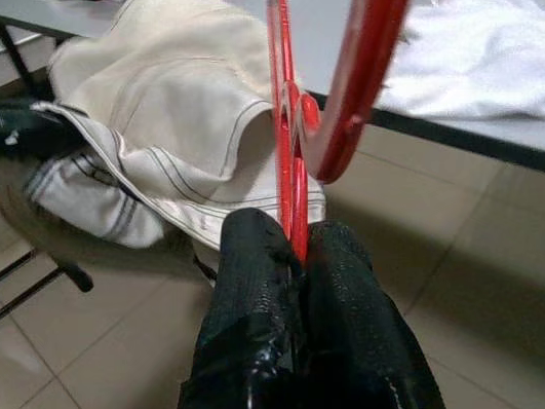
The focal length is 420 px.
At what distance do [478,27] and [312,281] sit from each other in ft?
1.28

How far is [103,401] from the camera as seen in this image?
2.846 feet

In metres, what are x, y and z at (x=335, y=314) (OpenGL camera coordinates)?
(0.010, -0.017, -0.064)

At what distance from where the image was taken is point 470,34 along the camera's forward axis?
36.5cm

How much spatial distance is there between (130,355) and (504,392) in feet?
2.55

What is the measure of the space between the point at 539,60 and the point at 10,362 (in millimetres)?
1152

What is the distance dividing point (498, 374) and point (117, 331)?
2.719 ft

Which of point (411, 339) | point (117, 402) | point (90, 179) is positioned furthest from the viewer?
point (117, 402)

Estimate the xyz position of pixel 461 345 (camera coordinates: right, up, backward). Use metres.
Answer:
(0.390, -0.291, -0.870)

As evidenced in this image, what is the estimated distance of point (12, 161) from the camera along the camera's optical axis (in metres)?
0.27

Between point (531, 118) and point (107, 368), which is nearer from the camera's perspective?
point (531, 118)

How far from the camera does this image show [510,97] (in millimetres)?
293

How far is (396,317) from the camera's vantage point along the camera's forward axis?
0.213 feet

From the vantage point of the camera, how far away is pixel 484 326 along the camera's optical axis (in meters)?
0.89

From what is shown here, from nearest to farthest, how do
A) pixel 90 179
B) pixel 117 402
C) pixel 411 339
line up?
pixel 411 339 < pixel 90 179 < pixel 117 402

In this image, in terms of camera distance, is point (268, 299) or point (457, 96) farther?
point (457, 96)

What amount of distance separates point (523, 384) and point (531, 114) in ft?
2.46

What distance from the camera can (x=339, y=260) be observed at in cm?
7.3

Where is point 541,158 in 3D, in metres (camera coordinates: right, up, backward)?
(0.168, 0.029, -0.262)

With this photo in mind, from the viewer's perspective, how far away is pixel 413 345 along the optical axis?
0.203 feet

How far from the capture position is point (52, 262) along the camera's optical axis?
46.87 inches

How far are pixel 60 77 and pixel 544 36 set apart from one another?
44.1 cm
